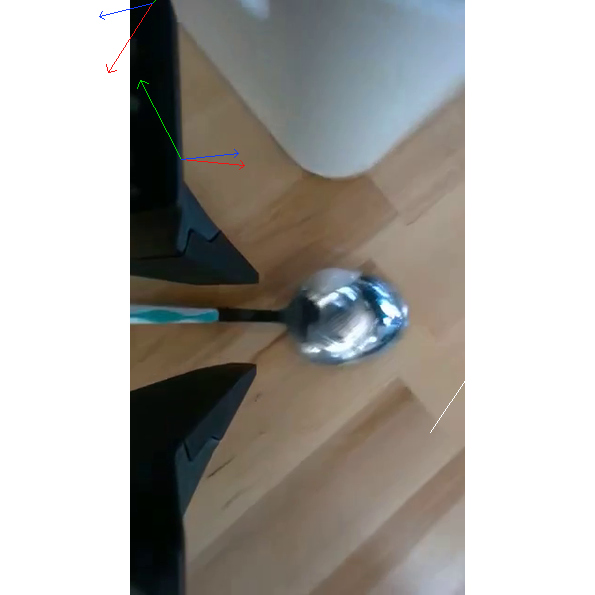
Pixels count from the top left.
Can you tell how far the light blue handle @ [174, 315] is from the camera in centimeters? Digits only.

11.3

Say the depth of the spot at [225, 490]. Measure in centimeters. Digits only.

11.7

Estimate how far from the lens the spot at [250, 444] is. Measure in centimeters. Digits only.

11.8

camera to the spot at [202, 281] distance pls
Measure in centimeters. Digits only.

9.1

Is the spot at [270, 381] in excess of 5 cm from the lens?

Yes

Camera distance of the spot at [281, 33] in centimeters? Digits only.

11.5

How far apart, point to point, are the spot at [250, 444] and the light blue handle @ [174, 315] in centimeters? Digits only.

5.9

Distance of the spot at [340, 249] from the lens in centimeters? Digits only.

12.4

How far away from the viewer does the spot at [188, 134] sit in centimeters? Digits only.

11.7

